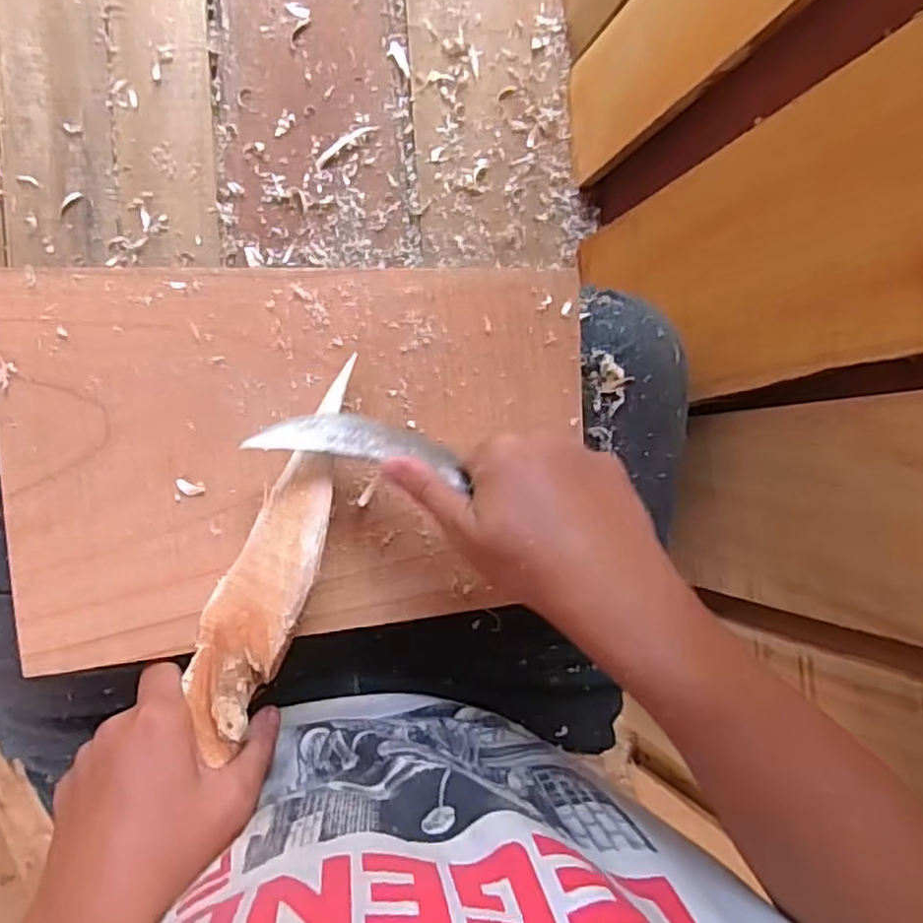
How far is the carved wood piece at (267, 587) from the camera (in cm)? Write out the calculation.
Edges: (356, 355), (197, 730)
Real size ≈ 21.4 cm
Size in the image = √((356 − 197)² + (730 − 355)²) = 407 px
Focal length ≈ 700 px
Distance = focal length × real size ÷ size in the image = 700 × 21.4 ÷ 407 = 36.8 cm
